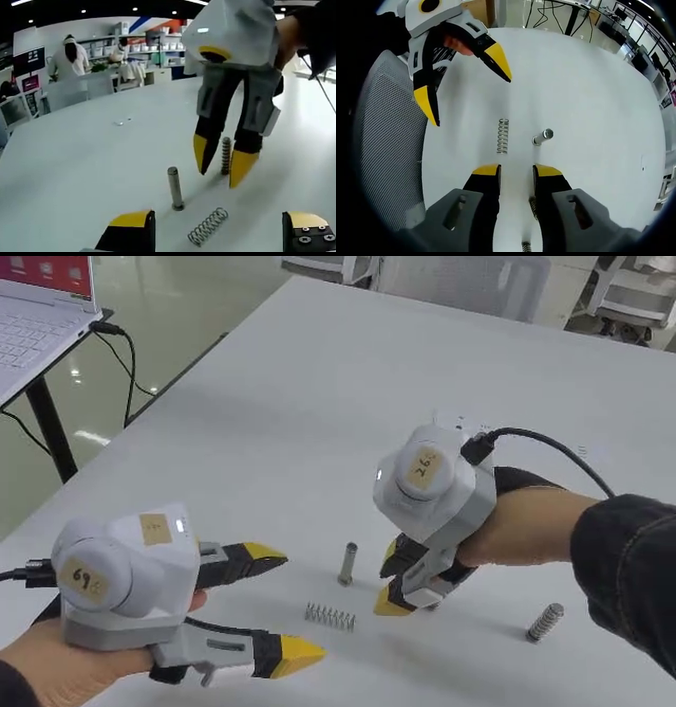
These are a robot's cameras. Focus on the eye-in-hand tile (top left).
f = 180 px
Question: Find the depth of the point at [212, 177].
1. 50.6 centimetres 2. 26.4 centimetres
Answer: 2

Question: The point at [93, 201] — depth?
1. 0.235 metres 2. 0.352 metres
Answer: 1

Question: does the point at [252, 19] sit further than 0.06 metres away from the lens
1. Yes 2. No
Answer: 1

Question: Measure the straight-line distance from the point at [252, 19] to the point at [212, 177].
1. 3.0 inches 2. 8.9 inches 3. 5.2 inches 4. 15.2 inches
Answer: 2

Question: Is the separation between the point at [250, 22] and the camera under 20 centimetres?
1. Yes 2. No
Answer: 1

